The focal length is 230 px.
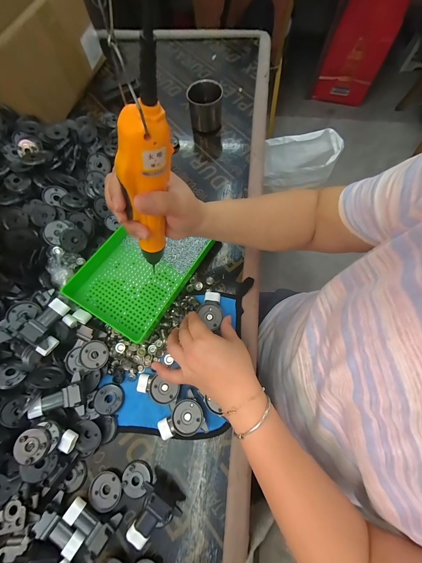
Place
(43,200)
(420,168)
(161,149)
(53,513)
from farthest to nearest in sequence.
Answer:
(43,200), (53,513), (420,168), (161,149)

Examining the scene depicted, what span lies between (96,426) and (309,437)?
0.987ft

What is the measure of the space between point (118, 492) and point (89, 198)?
0.477 metres

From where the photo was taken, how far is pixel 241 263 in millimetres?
416

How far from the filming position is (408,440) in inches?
7.42

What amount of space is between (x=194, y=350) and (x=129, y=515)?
24.6cm

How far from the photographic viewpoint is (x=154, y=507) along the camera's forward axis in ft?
0.925

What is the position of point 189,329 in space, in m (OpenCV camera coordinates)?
(-0.028, 0.064, 0.306)

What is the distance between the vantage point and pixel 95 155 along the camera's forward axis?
45.7cm

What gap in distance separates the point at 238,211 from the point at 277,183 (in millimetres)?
462

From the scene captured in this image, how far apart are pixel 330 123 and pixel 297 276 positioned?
1405mm

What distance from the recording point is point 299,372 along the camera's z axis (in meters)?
0.328

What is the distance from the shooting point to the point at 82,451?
1.061 ft

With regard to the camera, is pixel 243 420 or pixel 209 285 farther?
pixel 209 285

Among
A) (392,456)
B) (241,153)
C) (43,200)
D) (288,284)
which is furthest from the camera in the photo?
(288,284)

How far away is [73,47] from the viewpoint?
0.548 metres

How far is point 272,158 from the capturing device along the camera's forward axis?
2.357 feet

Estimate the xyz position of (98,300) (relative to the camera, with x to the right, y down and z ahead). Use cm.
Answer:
(-18.1, 3.0, 37.0)

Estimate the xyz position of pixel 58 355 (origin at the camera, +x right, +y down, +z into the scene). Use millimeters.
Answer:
(-237, 115, 357)

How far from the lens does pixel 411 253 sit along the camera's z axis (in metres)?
0.212

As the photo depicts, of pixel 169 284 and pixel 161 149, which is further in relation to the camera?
pixel 169 284

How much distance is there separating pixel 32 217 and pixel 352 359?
0.527 metres
